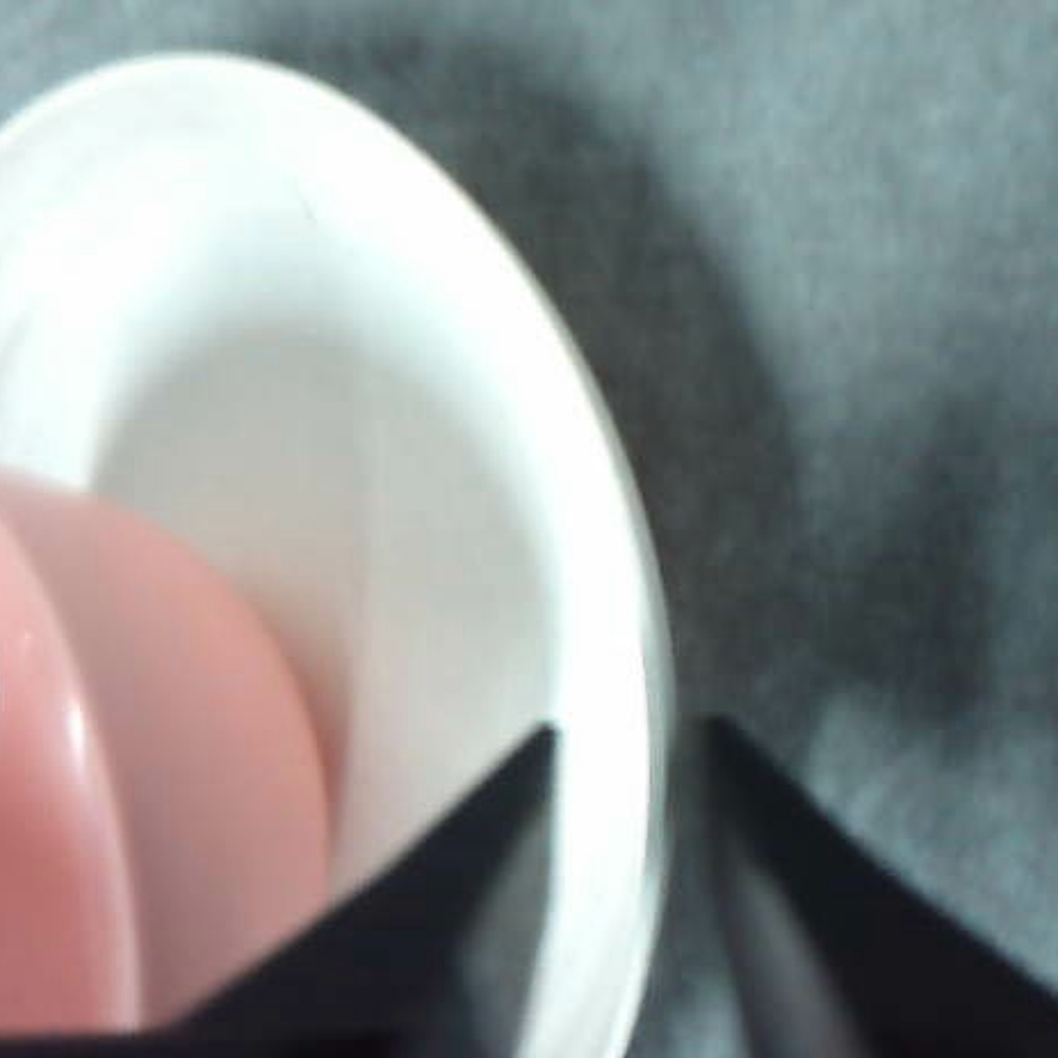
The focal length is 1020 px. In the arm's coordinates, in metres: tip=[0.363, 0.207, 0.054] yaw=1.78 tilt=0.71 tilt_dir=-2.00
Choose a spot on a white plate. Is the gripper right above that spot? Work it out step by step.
White plate: pixel (201, 299)
Spot straight below the gripper: (635, 754)
Offset right in the image ≈ -0.083 m
Offset up in the image ≈ 0.064 m
Image right, in the arm's axes = (cos(yaw), sin(yaw)) = (cos(1.78), sin(1.78)) = (-0.208, 0.978)
Image up, in the arm's axes = (-sin(yaw), cos(yaw)) = (-0.978, -0.208)
Move = offset right * image right + offset up * image up = -0.083 * (-0.208, 0.978) + 0.064 * (-0.978, -0.208) = (-0.045, -0.094) m
New position = tip + move = (0.363, 0.207) + (-0.045, -0.094) = (0.318, 0.113) m
Length of the move = sqrt((-0.045)^2 + (-0.094)^2) = 0.104 m
Lined up (within 0.02 m)? 0.104 >= 0.02, so no
